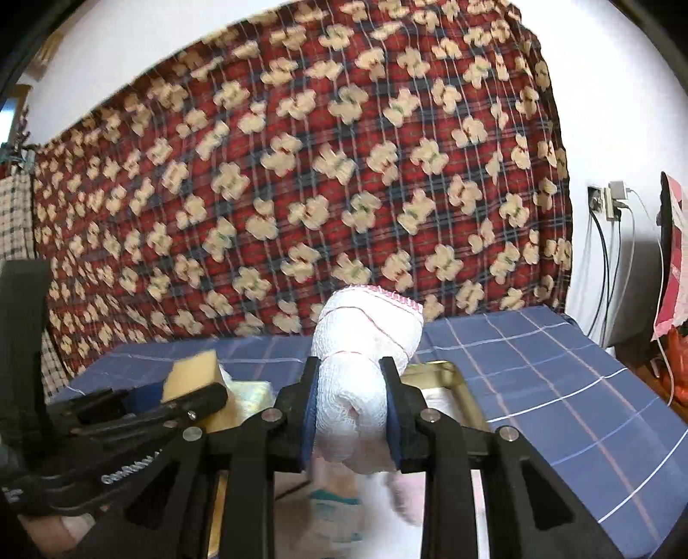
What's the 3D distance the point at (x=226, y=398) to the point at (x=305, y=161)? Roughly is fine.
Roughly 414 mm

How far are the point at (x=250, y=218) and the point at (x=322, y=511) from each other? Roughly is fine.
Roughly 462 mm

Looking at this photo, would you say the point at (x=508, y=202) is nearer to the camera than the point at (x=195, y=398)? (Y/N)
N

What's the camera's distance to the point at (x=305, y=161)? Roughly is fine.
Roughly 425 mm

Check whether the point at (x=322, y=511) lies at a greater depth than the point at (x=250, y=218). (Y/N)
N

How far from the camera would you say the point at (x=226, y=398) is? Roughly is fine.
Roughly 143 mm

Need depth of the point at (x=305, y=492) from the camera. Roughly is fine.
Roughly 152 mm

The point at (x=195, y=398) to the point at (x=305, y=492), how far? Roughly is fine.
Roughly 106 mm

